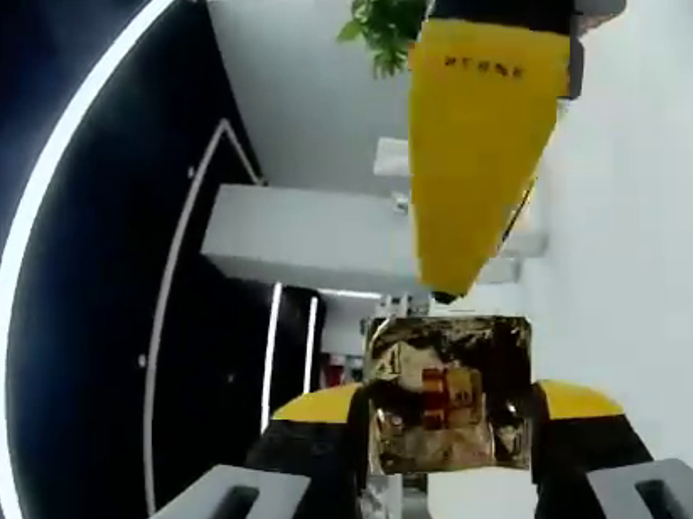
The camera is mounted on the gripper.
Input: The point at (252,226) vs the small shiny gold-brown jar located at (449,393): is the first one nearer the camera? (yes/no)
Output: no
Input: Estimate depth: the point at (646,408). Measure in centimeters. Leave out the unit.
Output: 15.7
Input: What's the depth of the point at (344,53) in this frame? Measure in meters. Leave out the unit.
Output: 2.450
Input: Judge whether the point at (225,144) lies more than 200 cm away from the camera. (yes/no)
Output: yes
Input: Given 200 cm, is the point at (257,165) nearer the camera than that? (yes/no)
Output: no
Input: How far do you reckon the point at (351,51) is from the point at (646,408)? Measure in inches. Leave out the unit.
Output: 111.6
